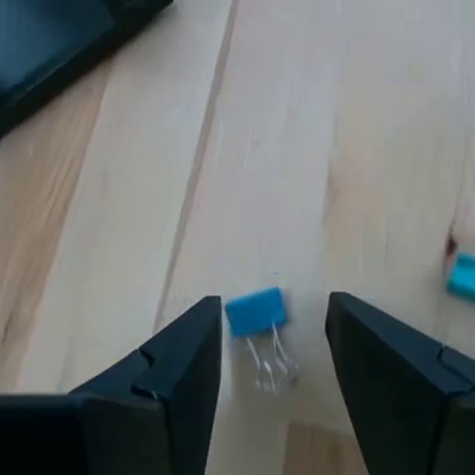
How far across, left or right, is the small blue binder clip at (256, 314) from the jaws in centimetres?
=> left 0.6 centimeters
